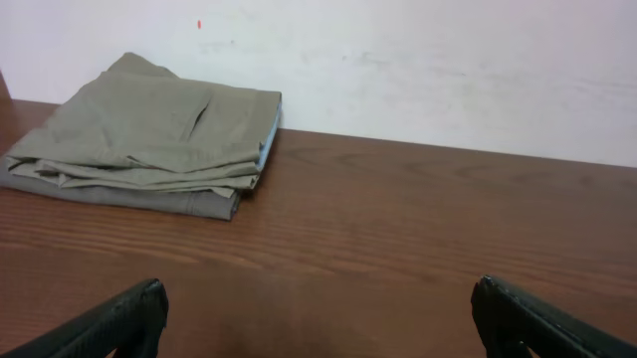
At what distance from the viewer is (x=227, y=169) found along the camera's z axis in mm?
382

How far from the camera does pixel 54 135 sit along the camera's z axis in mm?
396

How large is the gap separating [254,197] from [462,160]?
0.384 metres

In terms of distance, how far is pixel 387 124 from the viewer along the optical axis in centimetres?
59.0

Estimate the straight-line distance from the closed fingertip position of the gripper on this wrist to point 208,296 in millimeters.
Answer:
225

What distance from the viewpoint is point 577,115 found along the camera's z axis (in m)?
0.586

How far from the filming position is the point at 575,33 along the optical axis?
1.676ft

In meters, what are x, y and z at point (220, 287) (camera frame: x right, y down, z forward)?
(-0.091, 0.099, 0.294)

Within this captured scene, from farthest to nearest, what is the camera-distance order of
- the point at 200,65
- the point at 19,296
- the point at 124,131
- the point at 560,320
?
the point at 200,65 → the point at 124,131 → the point at 19,296 → the point at 560,320

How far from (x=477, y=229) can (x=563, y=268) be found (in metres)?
0.100

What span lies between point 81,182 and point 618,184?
838 mm

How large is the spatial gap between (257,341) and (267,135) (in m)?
0.274

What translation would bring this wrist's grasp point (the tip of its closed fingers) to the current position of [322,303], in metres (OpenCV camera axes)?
(0.003, 0.079, 0.198)

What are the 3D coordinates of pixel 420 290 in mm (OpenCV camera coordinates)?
(99, 110, 318)

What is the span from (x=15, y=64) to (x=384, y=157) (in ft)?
2.070

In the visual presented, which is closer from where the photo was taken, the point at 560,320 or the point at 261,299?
the point at 560,320

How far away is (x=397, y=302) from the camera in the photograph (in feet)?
0.992

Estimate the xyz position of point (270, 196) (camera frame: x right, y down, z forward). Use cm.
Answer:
(-6.6, 2.2, 42.2)

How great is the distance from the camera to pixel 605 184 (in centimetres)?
56.9

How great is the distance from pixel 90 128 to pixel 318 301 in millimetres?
372

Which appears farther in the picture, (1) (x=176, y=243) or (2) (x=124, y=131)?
(2) (x=124, y=131)

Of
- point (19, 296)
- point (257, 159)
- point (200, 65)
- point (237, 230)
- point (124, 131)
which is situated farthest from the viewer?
point (200, 65)

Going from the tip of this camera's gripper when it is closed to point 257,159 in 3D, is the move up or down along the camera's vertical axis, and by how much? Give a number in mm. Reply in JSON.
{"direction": "up", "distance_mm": 58}

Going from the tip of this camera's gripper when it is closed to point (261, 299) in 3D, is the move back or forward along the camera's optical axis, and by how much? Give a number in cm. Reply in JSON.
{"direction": "forward", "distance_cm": 19.4}

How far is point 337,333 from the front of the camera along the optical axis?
0.269m

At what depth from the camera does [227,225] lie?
36.6cm

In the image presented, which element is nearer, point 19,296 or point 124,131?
point 19,296
